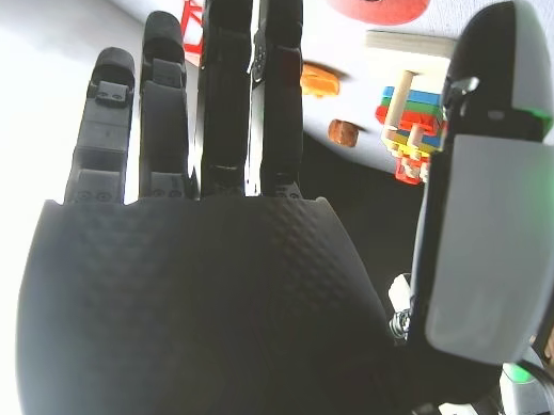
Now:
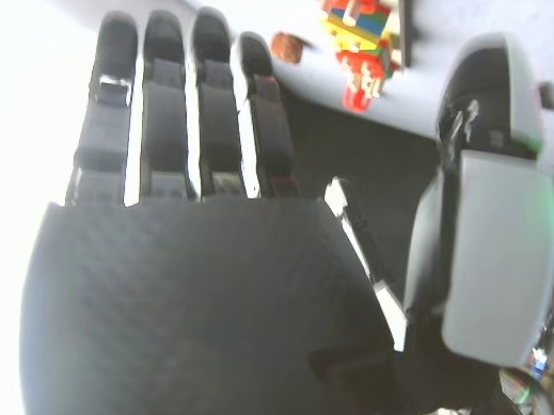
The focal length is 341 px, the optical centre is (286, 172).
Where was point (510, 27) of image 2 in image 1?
out of view
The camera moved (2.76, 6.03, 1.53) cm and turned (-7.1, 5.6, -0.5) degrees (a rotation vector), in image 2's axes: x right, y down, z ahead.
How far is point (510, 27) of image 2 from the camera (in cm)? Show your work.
In image 1: out of view, so can't triangulate
Depth by eye ≈ 25.5 cm
